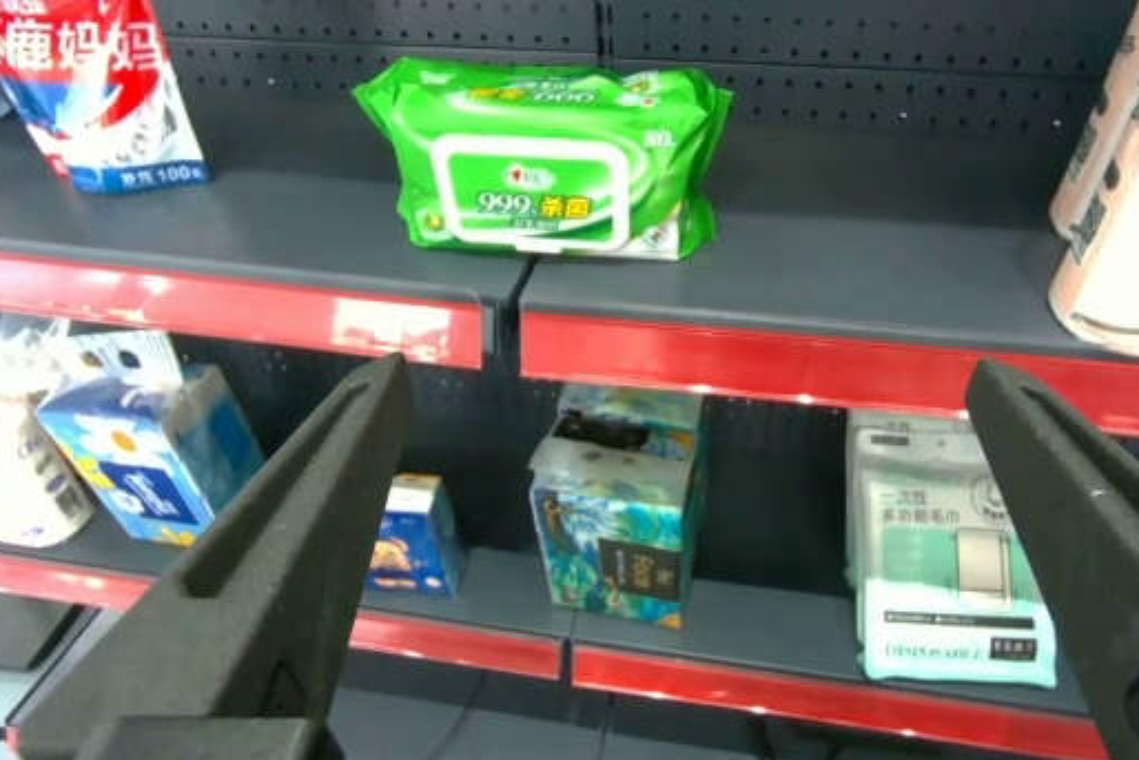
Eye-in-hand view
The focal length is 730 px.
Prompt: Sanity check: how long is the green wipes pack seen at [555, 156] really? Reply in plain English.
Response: My estimate is 18.4cm.

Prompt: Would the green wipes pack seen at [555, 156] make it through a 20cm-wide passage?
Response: Yes

